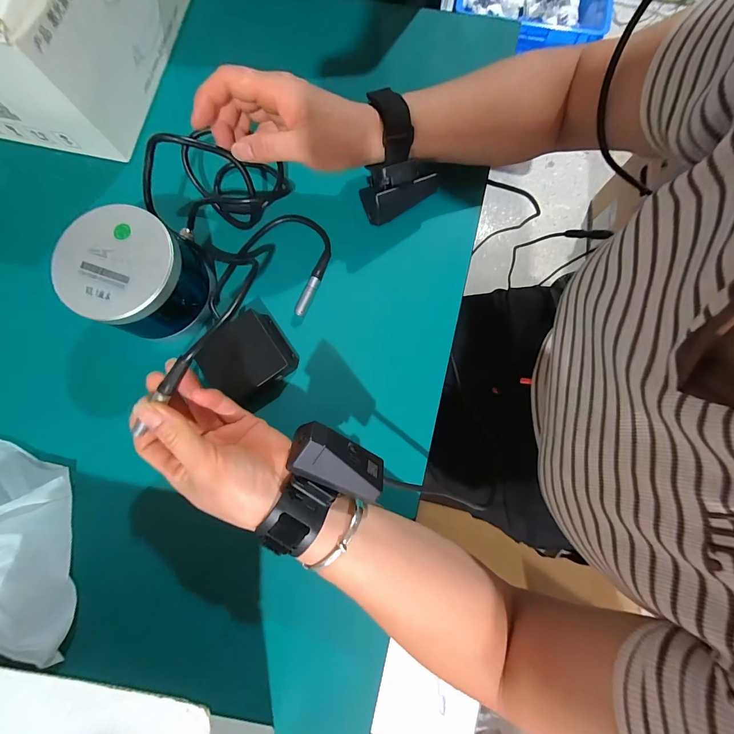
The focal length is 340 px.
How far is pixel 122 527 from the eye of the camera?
315mm

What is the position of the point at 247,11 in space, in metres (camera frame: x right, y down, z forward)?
(-0.142, -0.425, 0.408)

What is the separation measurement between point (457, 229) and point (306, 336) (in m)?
0.194

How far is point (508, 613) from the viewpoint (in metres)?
0.264

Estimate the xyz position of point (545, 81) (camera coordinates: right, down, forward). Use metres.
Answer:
(0.163, -0.260, 0.311)

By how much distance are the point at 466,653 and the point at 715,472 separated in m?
0.201

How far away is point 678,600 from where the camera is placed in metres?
0.169

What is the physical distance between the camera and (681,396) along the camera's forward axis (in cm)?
18.2

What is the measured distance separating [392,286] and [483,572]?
27.1 cm

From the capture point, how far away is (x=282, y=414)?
323 millimetres

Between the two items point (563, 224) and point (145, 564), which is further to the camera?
point (563, 224)

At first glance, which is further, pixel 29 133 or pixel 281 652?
pixel 29 133

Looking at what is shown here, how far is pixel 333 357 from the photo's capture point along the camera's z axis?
338 mm

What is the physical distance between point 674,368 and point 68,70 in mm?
519

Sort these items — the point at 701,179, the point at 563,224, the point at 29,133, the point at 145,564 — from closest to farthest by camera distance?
the point at 701,179, the point at 145,564, the point at 29,133, the point at 563,224

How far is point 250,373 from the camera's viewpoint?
0.320 metres

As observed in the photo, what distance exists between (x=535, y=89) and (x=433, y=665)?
0.491 meters

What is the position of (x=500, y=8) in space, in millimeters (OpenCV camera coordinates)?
(387, -1036, 987)

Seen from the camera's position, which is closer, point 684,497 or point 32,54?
point 684,497

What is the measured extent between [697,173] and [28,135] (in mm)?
606

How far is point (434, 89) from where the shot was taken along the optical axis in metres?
0.302

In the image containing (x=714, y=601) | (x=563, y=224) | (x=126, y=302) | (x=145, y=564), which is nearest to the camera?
(x=714, y=601)

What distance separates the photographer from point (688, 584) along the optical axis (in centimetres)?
16.6
